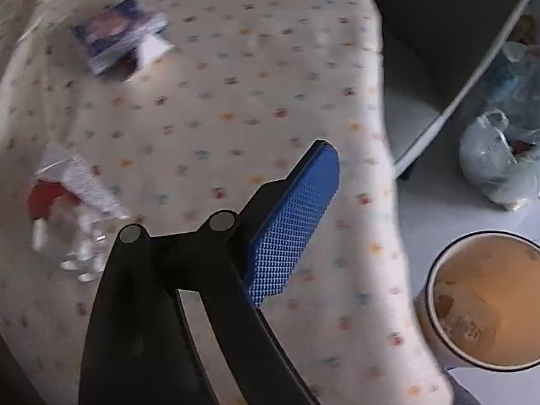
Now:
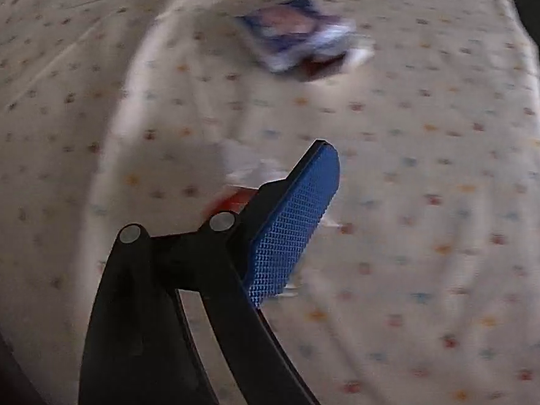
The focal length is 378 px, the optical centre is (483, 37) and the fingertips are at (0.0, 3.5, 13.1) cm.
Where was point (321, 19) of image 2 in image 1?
[135, 19]
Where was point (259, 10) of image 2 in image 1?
[91, 18]
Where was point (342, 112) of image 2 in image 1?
[148, 107]
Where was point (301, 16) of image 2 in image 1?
[120, 18]
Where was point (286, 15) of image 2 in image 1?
[108, 19]
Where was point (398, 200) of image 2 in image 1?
[184, 194]
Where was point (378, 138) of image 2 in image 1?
[176, 131]
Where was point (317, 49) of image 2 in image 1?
[128, 48]
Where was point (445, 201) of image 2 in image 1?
[230, 194]
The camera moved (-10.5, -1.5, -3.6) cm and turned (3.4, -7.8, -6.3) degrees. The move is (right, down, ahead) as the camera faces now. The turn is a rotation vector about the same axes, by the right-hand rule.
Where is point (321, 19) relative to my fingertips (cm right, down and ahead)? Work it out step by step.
In image 1: (135, 19)
Lens distortion: too large to triangulate
Depth by eye ≈ 25.5 cm
Right of the camera ≈ -11.7 cm
Down from the camera ≈ -1.3 cm
Offset = (right, down, depth) - fingertips = (-11.7, -1.3, 25.5) - (0.0, 3.5, 13.1) = (-11.7, -4.8, 12.4) cm
Is that point where the fingertips would close? no
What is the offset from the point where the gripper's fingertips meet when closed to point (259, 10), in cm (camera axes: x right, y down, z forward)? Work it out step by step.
In image 1: (91, 18)
Lens distortion: too large to triangulate
Depth by eye ≈ 23.7 cm
Right of the camera ≈ -16.1 cm
Down from the camera ≈ -2.0 cm
Offset = (right, down, depth) - fingertips = (-16.1, -2.0, 23.7) - (0.0, 3.5, 13.1) = (-16.1, -5.5, 10.6) cm
Is that point where the fingertips would close? no
